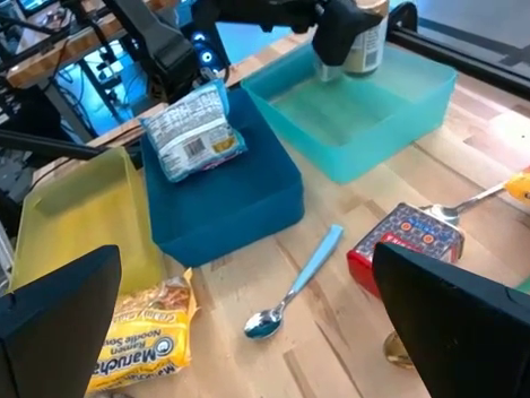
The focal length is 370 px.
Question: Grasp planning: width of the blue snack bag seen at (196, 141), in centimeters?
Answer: 11.4 cm.

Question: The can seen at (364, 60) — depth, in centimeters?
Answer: 49.6 cm.

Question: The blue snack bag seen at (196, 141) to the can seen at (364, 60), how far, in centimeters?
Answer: 25.8 cm.

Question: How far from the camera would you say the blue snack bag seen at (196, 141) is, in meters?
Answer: 0.543 m.

